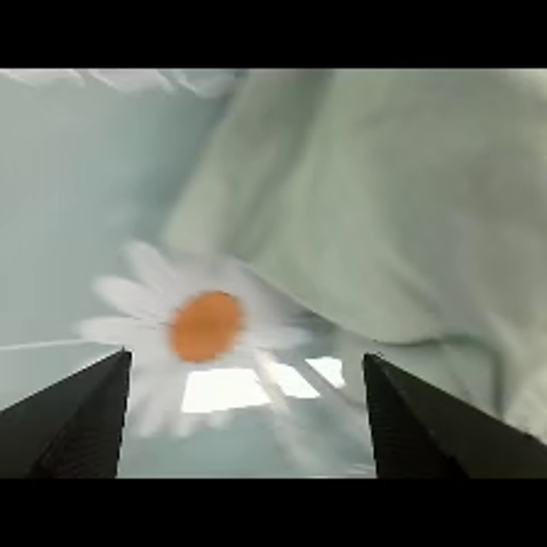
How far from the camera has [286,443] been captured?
1.098 feet

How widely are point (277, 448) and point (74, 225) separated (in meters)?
0.171

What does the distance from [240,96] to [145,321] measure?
11.0cm

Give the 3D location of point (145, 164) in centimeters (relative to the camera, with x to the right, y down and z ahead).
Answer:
(-4.7, -5.0, 24.9)

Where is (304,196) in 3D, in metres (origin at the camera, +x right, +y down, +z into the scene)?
(0.024, -0.042, 0.287)

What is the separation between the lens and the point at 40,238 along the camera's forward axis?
0.787 feet

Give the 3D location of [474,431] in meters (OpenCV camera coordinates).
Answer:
(0.032, 0.022, 0.087)

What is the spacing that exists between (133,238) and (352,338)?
0.139 meters

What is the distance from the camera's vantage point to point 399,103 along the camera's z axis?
29.1 centimetres

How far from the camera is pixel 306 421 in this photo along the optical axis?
336mm

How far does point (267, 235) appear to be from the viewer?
0.935ft

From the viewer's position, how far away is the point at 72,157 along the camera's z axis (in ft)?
0.774

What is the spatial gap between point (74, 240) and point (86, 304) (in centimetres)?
2.9

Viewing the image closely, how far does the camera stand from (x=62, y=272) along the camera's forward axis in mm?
248

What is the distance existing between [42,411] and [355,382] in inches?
10.64

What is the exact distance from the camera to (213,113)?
0.255 m

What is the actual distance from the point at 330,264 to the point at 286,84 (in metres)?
0.093

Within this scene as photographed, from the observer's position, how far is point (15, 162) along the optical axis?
0.748 ft

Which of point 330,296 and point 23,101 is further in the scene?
point 330,296
